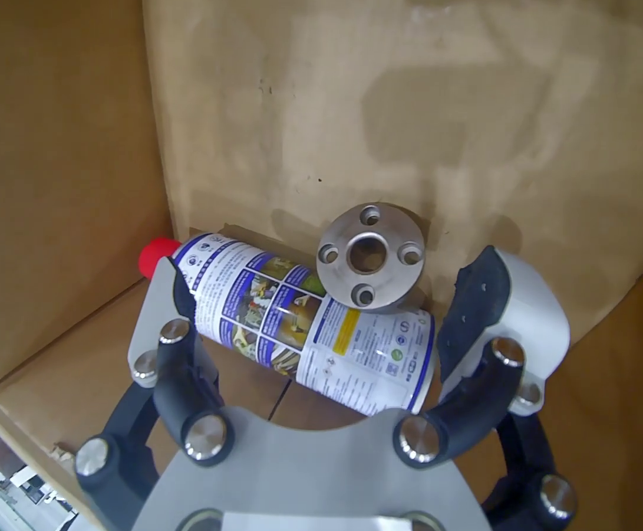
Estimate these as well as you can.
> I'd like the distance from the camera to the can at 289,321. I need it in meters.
0.146 m from the camera.
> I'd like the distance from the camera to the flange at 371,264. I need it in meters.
0.146 m from the camera.
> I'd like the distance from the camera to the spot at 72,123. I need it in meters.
0.137 m from the camera.
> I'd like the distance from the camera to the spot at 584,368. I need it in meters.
0.136 m from the camera.
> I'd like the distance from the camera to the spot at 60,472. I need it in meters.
0.129 m from the camera.
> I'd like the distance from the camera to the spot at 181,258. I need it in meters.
0.165 m from the camera.
